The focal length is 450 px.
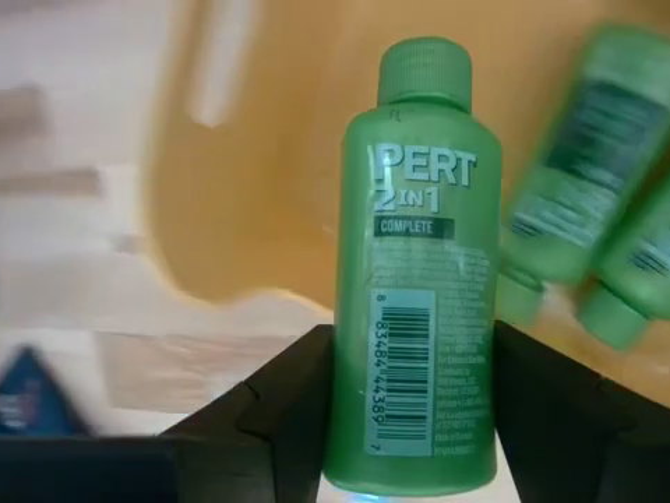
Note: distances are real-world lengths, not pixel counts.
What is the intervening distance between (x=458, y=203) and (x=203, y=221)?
0.156 m

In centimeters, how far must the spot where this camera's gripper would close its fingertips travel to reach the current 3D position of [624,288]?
8.0

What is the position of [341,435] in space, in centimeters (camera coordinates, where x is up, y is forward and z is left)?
(-3.6, 8.7, -0.1)

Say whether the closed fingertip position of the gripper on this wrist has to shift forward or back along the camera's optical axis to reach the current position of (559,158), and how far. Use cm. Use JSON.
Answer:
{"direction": "forward", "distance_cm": 2.7}

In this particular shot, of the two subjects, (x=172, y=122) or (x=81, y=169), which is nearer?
(x=172, y=122)

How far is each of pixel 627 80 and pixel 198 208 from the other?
0.585ft

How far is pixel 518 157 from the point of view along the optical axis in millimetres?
162

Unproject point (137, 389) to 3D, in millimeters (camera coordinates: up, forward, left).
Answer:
(-76, 257, 108)

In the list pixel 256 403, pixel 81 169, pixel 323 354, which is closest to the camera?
pixel 256 403

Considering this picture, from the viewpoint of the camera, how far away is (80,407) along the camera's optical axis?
275 mm

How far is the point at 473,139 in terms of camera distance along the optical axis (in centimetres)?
9.2

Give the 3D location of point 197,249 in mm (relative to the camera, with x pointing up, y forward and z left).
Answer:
(1, 224, 66)

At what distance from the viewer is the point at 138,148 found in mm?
224

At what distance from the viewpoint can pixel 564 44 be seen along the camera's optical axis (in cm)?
14.8

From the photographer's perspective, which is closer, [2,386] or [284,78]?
[284,78]

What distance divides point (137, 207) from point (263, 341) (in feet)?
0.298

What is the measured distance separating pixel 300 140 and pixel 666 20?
0.448 feet

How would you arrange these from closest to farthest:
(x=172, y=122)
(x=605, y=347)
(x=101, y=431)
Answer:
(x=605, y=347) → (x=172, y=122) → (x=101, y=431)

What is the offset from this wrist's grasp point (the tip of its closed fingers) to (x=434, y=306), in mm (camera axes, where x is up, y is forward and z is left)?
(10, -22, -1)

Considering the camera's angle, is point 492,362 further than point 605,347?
No

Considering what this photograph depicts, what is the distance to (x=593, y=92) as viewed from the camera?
0.128 m

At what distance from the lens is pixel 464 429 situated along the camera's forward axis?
85 millimetres

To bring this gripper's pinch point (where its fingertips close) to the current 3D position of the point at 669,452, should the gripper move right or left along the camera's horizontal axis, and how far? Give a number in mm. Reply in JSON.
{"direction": "right", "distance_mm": 18}

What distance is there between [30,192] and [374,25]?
0.202 m

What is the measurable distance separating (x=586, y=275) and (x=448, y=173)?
0.321 feet

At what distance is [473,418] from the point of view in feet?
0.281

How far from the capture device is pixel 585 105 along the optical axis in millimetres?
129
